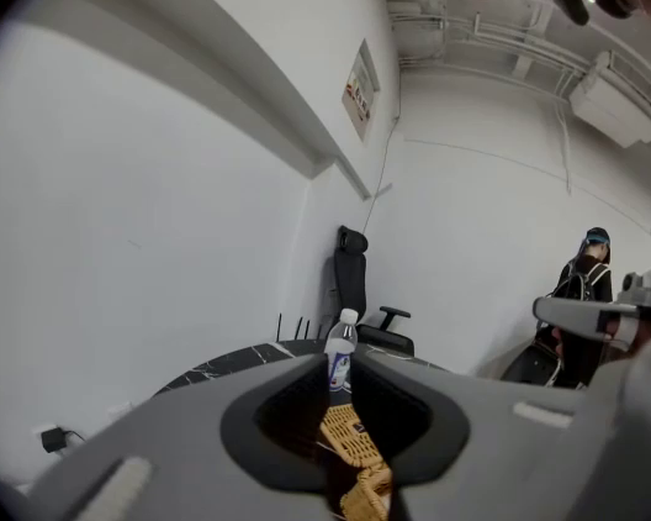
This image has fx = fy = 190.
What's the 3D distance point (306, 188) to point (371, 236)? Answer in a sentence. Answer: The Euclidean distance from point (306, 188) to point (371, 236) measures 80.0 centimetres.
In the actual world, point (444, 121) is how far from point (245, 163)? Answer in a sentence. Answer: The distance separating point (444, 121) and point (245, 163) is roughly 174.6 centimetres.
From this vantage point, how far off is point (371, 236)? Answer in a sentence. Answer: In camera coordinates, point (371, 236) has a depth of 153.6 centimetres.
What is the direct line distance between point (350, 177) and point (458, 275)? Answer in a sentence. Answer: A straight line from point (350, 177) to point (458, 275) would be 110.8 centimetres long.
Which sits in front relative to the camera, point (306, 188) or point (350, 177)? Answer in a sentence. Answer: In the depth comparison of point (306, 188) and point (350, 177), the closer one is point (306, 188).
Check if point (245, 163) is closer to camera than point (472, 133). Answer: Yes.
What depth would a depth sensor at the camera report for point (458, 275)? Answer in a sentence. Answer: Point (458, 275) sits 124.7 centimetres from the camera.
